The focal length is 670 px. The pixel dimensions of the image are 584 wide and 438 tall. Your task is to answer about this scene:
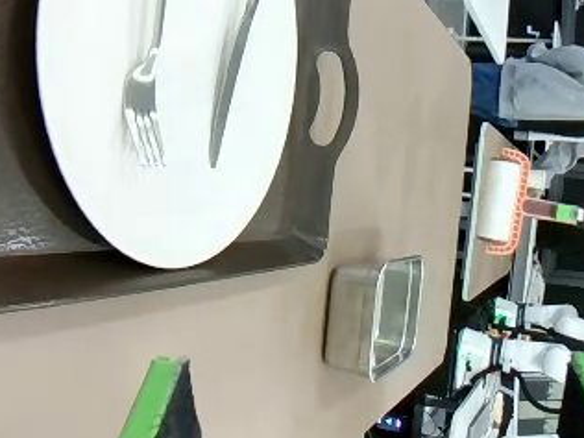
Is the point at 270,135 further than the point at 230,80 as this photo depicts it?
Yes

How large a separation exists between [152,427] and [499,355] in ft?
7.792

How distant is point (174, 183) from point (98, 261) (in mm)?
70

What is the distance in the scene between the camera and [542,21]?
168.87 inches

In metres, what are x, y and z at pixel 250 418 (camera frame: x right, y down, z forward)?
(-0.037, 0.167, 0.547)

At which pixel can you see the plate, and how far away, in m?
(167, 47), 0.374 m

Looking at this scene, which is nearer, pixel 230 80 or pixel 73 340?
pixel 73 340

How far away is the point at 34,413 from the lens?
0.325 metres

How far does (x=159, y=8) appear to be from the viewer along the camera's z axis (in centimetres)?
35.0

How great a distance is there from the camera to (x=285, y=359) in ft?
1.973

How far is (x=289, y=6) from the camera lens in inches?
18.83

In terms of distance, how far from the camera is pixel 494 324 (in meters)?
2.598

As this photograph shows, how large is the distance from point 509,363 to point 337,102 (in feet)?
6.231

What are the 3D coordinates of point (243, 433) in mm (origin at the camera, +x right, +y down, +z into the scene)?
(-43, 177, 537)

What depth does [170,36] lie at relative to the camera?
1.227ft

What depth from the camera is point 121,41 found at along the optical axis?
1.096 feet

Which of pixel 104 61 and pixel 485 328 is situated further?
pixel 485 328

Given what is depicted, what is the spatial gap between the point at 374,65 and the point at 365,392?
0.400 meters
